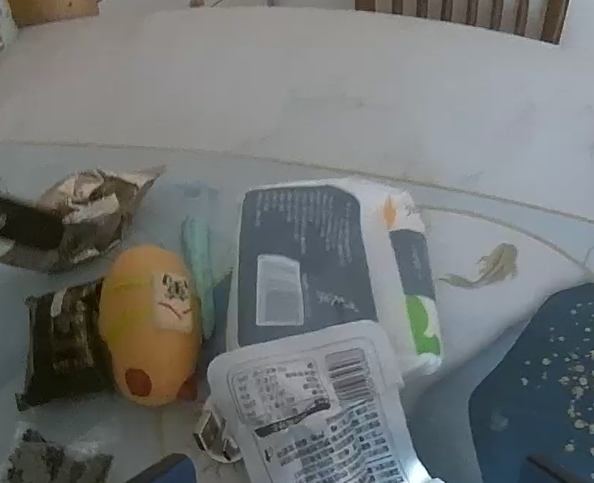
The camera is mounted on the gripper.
Prompt: Estimate depth: the point at 40,398.
Response: about 22 centimeters

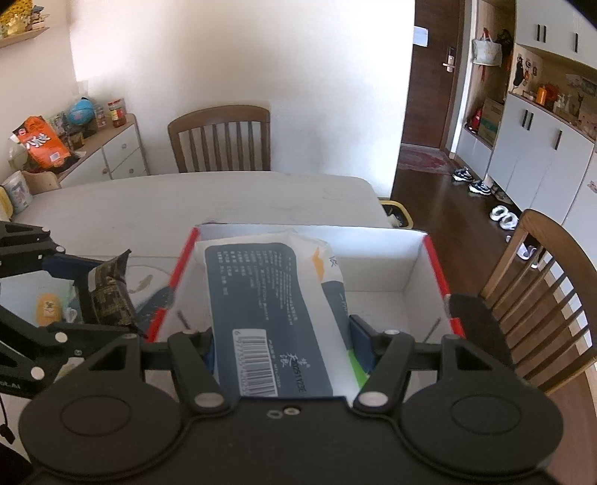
Prompt: Estimate depth: the point at 469,172.
Response: about 212 centimeters

